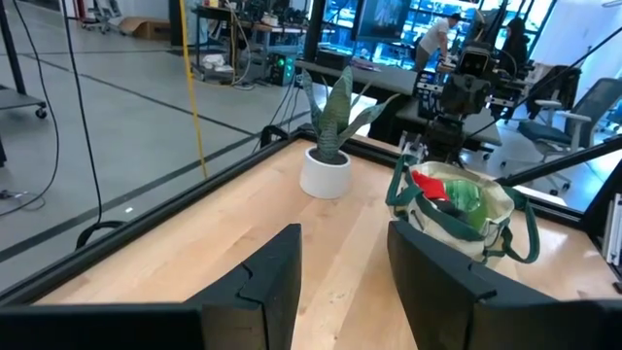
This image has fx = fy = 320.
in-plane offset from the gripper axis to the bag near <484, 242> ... Right by 19 centimeters, down by 14 centimeters.
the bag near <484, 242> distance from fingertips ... 33 centimeters.
